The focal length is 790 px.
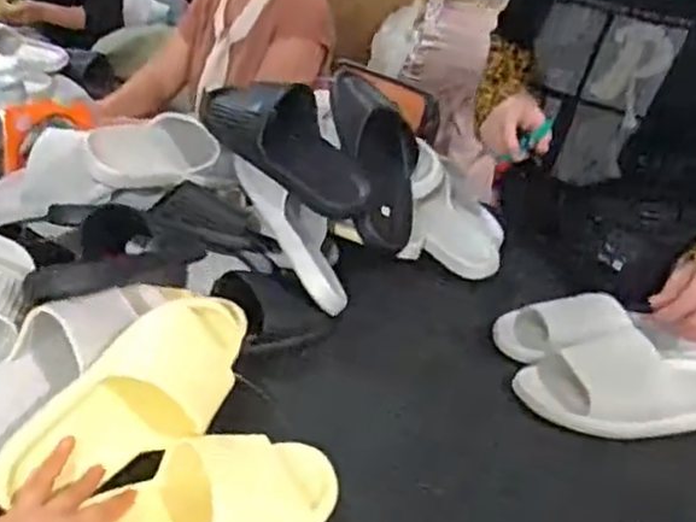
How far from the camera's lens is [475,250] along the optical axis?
1.072 m

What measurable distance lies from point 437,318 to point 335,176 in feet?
0.679

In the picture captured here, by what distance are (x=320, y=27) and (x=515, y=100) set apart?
0.814 m

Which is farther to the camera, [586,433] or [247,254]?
[247,254]

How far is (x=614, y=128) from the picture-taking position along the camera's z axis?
105.4cm

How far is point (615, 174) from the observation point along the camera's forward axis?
1.059 m

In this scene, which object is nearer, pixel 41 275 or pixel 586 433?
pixel 41 275

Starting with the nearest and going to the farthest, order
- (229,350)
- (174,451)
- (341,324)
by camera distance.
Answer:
(174,451)
(229,350)
(341,324)

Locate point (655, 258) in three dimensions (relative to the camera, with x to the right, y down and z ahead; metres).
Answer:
(0.392, -0.003, 1.053)

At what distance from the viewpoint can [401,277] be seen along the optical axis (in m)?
1.010

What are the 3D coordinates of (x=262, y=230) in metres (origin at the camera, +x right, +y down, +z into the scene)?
(-0.105, -0.037, 0.967)

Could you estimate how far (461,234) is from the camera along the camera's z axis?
109.0 cm

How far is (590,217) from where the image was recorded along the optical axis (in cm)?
107.2

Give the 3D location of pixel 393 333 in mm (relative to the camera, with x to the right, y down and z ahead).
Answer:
(52, 83, 910)

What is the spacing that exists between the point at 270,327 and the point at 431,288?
0.828 ft

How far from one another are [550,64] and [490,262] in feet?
0.963

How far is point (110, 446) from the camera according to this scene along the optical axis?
62.9 centimetres

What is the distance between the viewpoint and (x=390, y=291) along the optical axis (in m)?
0.985

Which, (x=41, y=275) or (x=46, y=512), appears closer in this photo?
(x=46, y=512)

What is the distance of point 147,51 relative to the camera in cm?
232.9

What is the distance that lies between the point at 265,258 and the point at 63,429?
16.10 inches

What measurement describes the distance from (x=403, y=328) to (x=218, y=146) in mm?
330

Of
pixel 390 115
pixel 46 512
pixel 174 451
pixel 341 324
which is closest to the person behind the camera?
pixel 46 512
